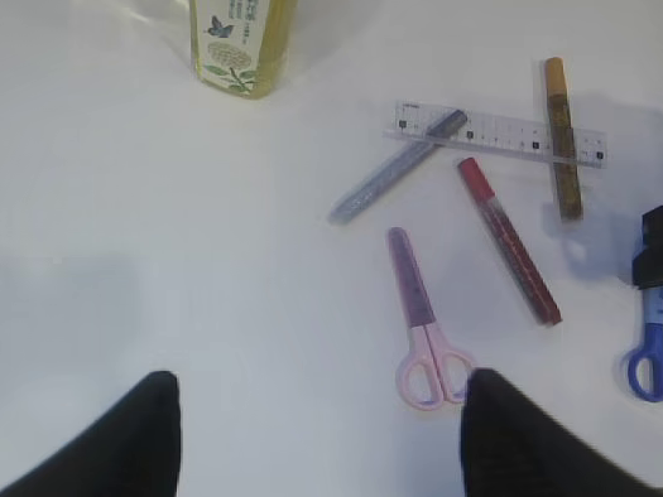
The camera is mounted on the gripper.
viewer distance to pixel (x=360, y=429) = 39.1 centimetres
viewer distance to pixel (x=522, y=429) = 9.5 centimetres
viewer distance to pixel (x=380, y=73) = 46.3 centimetres
